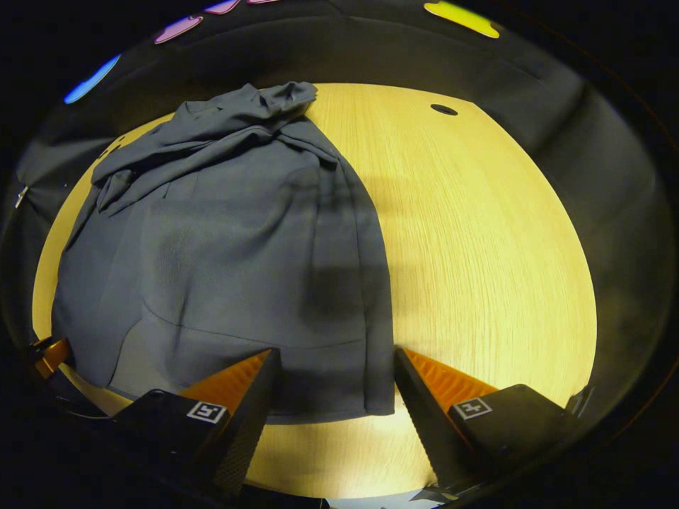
Between pixel (350, 235) and pixel (472, 129), the object deeper in the scene is pixel (472, 129).
Comparing how far pixel (490, 303) and pixel (400, 97) are from the camera, the farther is pixel (400, 97).
How much farther pixel (216, 138) is than pixel (463, 336) from the camera: 0.07 m.
The distance between the lens and pixel (383, 189) is 0.21 m.
